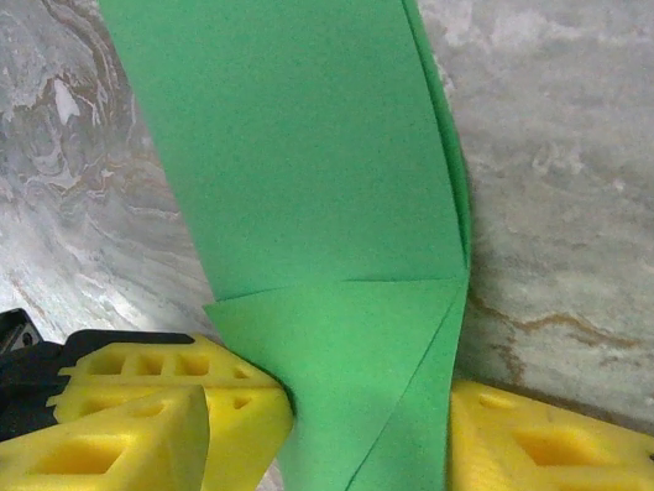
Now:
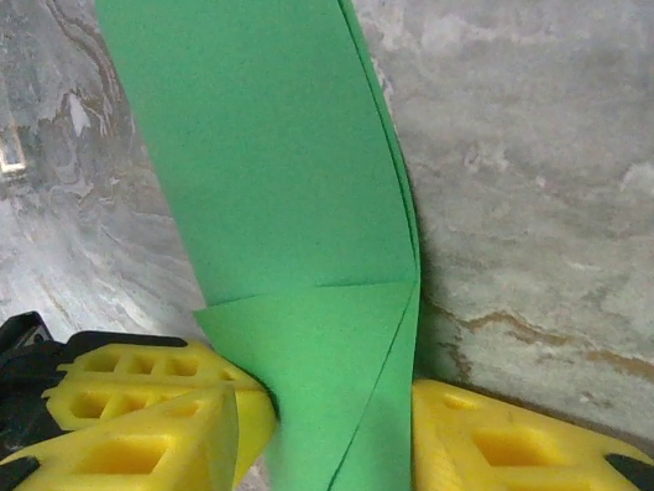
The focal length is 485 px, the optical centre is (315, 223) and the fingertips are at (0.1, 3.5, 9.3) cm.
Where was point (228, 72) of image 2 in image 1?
[253, 61]
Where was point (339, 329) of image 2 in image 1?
[370, 326]
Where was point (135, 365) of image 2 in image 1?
[142, 365]
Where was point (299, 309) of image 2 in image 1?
[324, 305]
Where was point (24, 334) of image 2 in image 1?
[10, 334]
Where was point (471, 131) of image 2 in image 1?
[543, 132]
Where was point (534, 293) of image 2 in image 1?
[602, 296]
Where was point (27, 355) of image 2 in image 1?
[22, 359]
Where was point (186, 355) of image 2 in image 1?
[194, 353]
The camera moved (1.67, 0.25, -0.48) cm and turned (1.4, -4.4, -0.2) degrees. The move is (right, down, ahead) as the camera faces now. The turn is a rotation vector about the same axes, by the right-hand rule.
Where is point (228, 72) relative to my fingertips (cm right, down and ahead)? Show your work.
In image 1: (253, 61)
Lens distortion: small
With the camera's turn undone = (253, 61) rotated by (-1.4, 4.4, 0.2) degrees = (291, 75)
Shift in x = 291 − 228 = 63 px
Pixels from centre = 291 − 315 = -24 px
Depth = (focal length × move right − pixels from centre × move ahead) / shift = (485 × 1.67 − (-24) × (-0.48)) / 63 = (809.95 − 11.52) / 63 = 798.43 / 63 = 12.7 cm
Right of the camera = (x − centre x) × depth / focal length = (228 − 315) × 12.7 / 485 = -2.3 cm
Down from the camera = (y − centre y) × depth / focal length = (72 − 223) × 12.7 / 485 = -4.0 cm
Offset = (right, down, depth) − fingertips = (-2.3, -4.0, 12.7) − (0.1, 3.5, 9.3) = (-2.4, -7.5, 3.4) cm
Would the fingertips close on that exact spot? no
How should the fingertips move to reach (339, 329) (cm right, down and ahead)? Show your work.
In image 1: (370, 326)
Lens distortion: small
With the camera's turn undone = (370, 326) rotated by (-1.4, 4.4, 0.2) degrees = (408, 340)
Shift in x = 408 − 339 = 69 px
Pixels from centre = 408 − 315 = 93 px
Depth = (focal length × move right − pixels from centre × move ahead) / shift = (485 × 1.67 − 93 × (-0.48)) / 69 = (809.95 − (-44.64)) / 69 = 854.59 / 69 = 12.4 cm
Right of the camera = (x − centre x) × depth / focal length = (339 − 315) × 12.4 / 485 = 0.6 cm
Down from the camera = (y − centre y) × depth / focal length = (329 − 223) × 12.4 / 485 = 2.7 cm
Offset = (right, down, depth) − fingertips = (0.6, 2.7, 12.4) − (0.1, 3.5, 9.3) = (0.5, -0.8, 3.1) cm
Would the fingertips close on that exact spot? no
